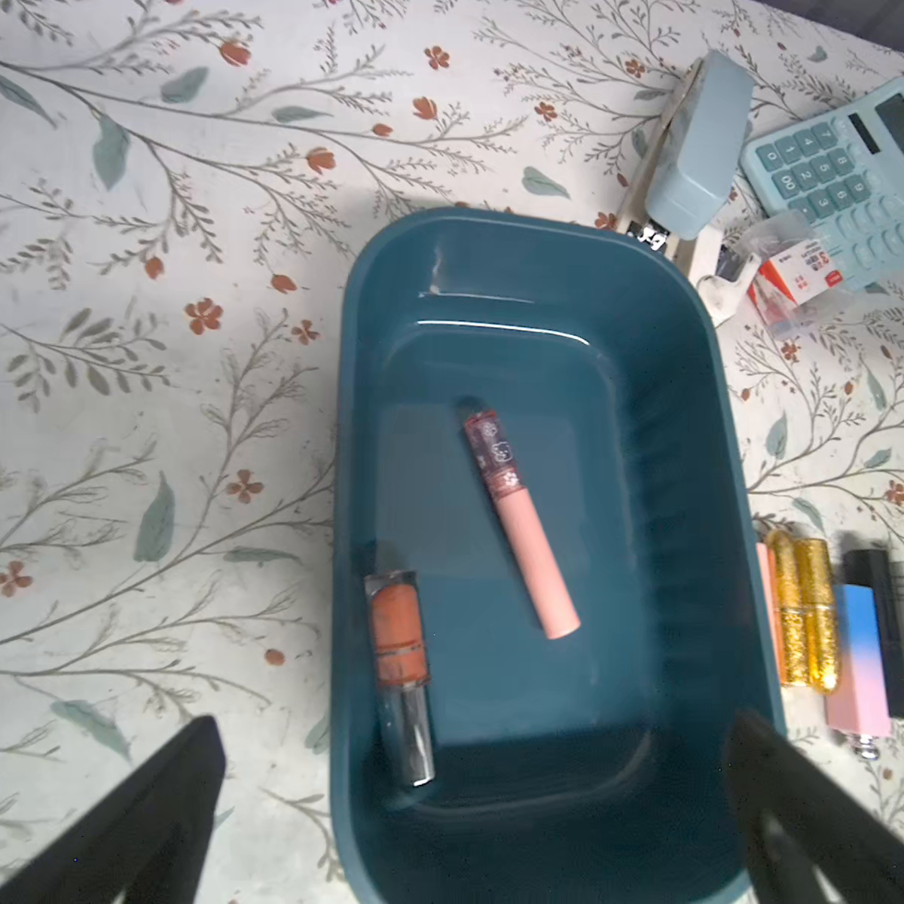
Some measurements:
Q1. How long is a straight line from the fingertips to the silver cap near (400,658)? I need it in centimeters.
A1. It measures 11.1 cm.

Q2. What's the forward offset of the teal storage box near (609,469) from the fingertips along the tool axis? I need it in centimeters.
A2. Around 17.2 cm to go.

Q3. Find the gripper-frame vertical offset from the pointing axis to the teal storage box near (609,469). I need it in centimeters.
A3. The up/down offset of the teal storage box near (609,469) from the tool axis, in the tool frame, is 4.1 cm down.

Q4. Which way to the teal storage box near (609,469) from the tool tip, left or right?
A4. Right!

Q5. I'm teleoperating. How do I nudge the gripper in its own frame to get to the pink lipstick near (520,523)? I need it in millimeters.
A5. The fingertips will meet the pink lipstick near (520,523) after a gripper-frame move of 23 mm right, 44 mm down and 131 mm forward.

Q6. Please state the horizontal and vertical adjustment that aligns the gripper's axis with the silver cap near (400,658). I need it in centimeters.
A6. To line the gripper up with the silver cap near (400,658) in its own frame, it should move 2.7 cm left and 7.1 cm down.

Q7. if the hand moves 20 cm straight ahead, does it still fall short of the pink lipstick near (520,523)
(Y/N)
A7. N

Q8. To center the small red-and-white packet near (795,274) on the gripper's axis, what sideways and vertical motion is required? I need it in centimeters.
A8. The gripper should go 20.1 cm right and 3.9 cm up.

